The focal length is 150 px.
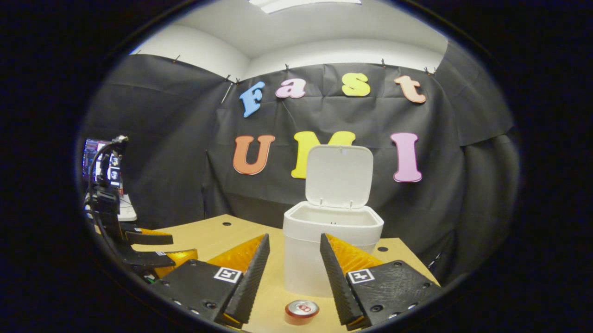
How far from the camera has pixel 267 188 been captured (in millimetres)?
875

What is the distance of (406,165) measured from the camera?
24.39 inches

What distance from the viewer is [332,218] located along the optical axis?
408 millimetres

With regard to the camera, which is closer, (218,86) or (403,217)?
(403,217)

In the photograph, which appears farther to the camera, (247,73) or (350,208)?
(247,73)

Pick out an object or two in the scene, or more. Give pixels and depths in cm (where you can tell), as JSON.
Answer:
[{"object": "bin", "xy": [305, 256], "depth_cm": 25.3}, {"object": "can", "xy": [301, 309]}]

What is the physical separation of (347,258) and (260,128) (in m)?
1.014

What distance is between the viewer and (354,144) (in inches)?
29.84

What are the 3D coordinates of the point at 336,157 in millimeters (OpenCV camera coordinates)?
(110, -44, 415)

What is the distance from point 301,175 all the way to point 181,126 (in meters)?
0.959

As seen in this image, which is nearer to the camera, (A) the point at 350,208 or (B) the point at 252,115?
(A) the point at 350,208

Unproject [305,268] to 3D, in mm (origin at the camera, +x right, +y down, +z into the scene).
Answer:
(16, 236, 253)

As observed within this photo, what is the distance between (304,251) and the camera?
0.830 ft

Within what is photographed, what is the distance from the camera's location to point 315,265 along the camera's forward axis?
0.246m

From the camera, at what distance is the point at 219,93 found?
1024 mm

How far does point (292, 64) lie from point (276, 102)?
0.572 metres

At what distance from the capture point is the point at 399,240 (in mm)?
594

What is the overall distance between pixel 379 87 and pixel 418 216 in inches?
36.80
